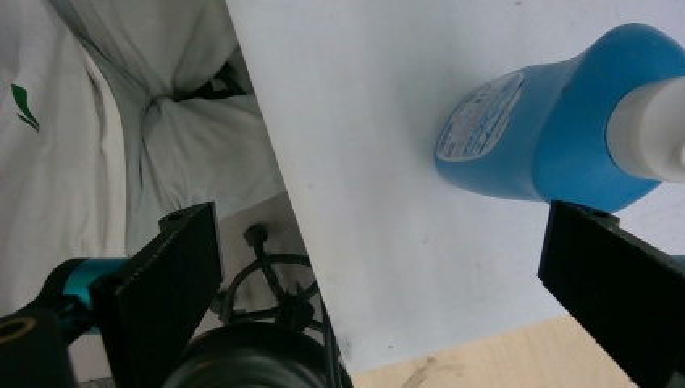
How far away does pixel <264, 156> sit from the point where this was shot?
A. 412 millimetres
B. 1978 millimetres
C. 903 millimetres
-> A
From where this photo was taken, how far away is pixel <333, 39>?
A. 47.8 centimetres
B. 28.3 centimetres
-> B
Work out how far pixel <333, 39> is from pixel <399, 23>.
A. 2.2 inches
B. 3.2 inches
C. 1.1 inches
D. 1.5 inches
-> A
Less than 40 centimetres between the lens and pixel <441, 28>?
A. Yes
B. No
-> A
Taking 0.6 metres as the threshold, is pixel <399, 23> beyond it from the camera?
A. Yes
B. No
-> B
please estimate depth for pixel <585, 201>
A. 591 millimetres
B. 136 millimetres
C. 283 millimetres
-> B
